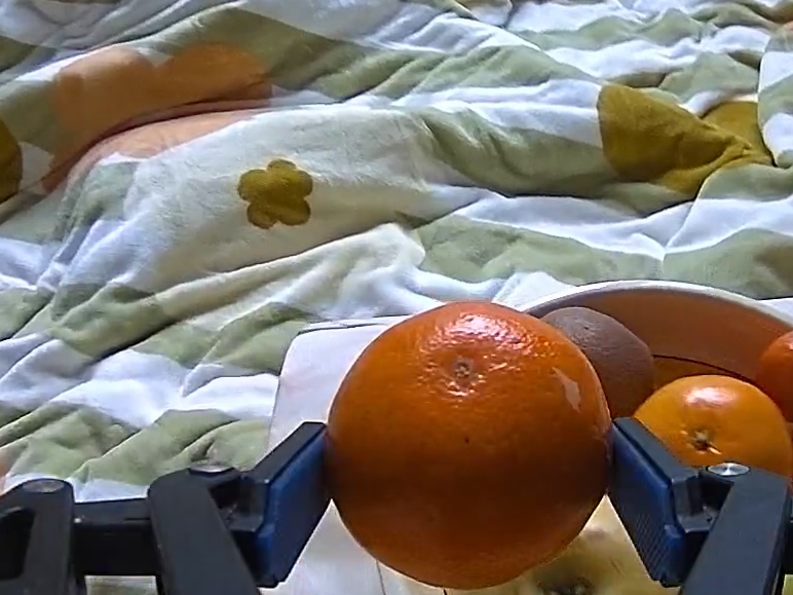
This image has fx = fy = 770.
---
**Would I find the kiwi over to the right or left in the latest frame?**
right

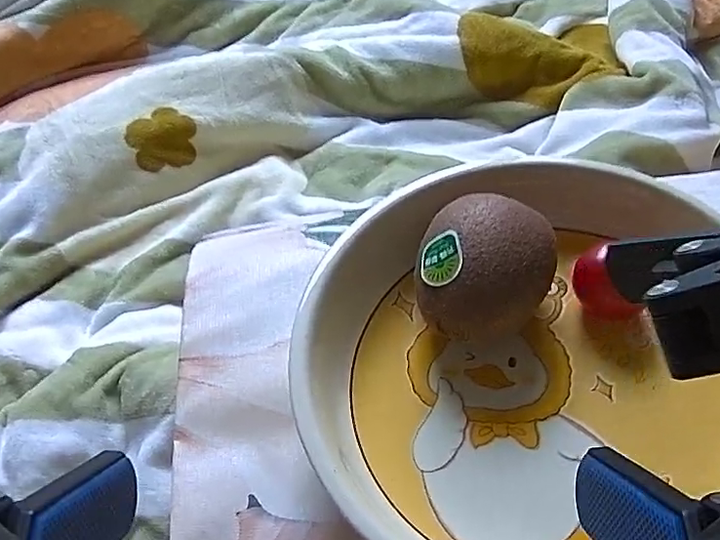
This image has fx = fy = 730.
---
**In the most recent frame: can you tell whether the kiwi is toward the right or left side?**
right

